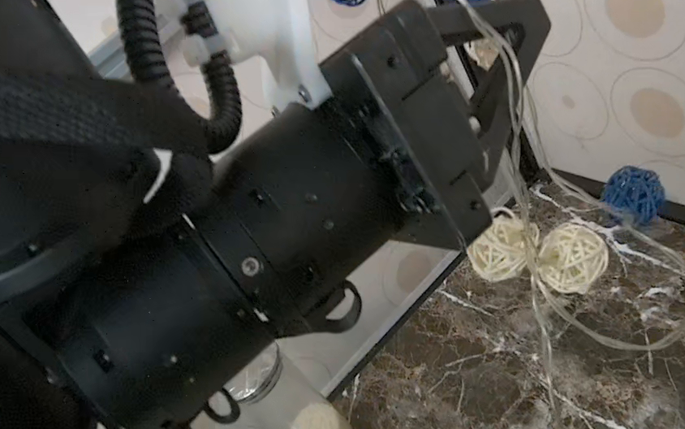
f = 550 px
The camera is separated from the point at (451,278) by 27.1 inches.
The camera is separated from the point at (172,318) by 6.0 inches.
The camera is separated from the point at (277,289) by 6.4 inches.
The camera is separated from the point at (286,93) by 7.2 inches.
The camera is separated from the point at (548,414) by 19.5 inches.
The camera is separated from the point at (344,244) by 6.7 inches.
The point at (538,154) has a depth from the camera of 29.9 inches.
